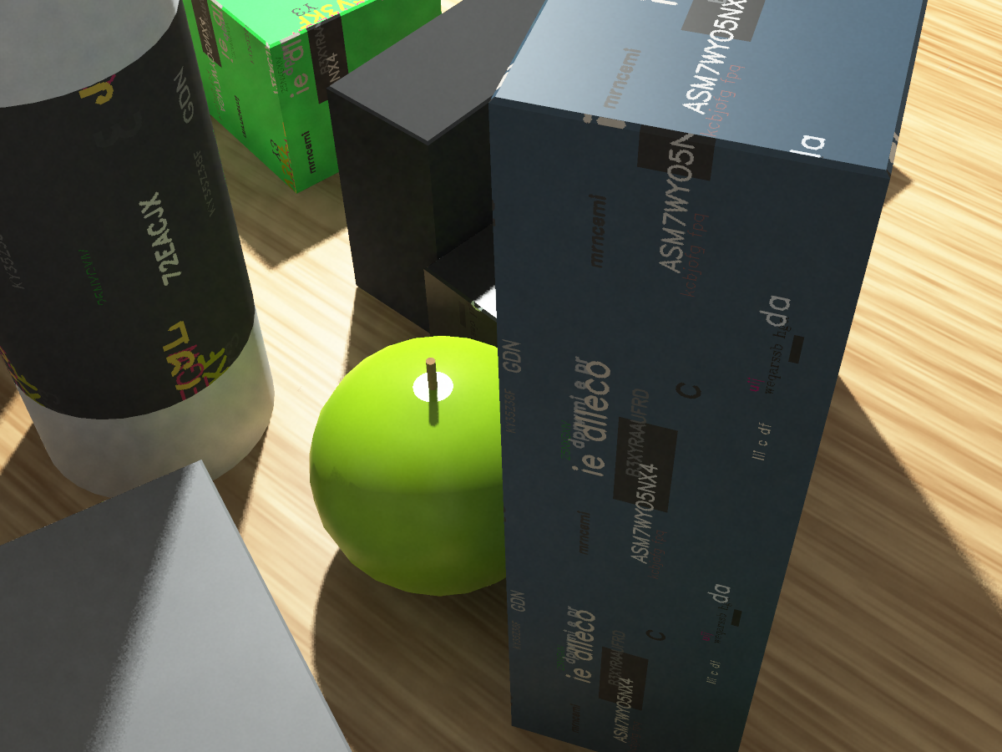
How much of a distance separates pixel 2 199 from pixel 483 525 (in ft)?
0.47

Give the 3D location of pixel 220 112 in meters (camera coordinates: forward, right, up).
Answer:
(0.516, -0.113, 0.106)

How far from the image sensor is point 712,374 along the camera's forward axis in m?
0.22

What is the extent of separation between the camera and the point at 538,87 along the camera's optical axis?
193 mm

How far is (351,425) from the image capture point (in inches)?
13.35

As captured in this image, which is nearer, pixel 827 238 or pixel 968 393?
pixel 827 238

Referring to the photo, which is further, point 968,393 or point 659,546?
point 968,393

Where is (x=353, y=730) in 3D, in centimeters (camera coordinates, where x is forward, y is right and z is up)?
(34.9, -4.0, -9.6)

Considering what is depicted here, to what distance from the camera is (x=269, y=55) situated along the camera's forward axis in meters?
0.45

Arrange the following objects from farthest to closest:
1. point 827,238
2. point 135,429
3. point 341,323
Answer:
point 341,323 > point 135,429 > point 827,238

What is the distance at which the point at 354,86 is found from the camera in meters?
0.40

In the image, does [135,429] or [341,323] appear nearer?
[135,429]

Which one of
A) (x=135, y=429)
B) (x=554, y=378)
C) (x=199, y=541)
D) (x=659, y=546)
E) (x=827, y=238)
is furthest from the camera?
(x=135, y=429)

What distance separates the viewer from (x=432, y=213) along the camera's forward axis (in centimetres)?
39.6

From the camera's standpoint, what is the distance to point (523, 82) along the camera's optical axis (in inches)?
7.65

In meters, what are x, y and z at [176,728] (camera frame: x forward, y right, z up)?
(0.291, -0.073, -0.080)

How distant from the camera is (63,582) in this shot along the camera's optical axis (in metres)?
0.32

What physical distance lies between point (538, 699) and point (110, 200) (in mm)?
165

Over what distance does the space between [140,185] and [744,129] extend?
0.18 metres

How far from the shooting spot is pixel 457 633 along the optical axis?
0.37 metres

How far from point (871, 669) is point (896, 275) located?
15.9 centimetres

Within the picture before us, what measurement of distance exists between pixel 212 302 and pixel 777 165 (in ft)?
0.71

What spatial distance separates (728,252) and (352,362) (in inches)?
9.98
